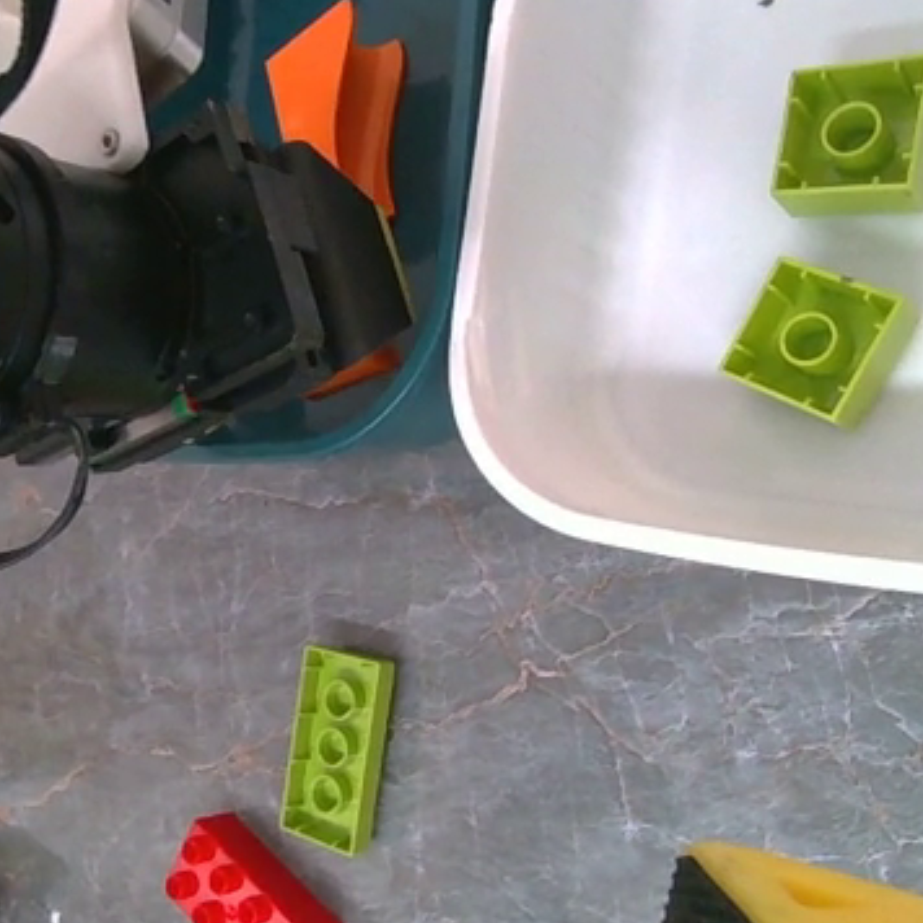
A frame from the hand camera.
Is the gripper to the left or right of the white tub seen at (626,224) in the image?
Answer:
left
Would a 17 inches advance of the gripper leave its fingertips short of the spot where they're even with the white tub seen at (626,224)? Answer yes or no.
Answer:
no
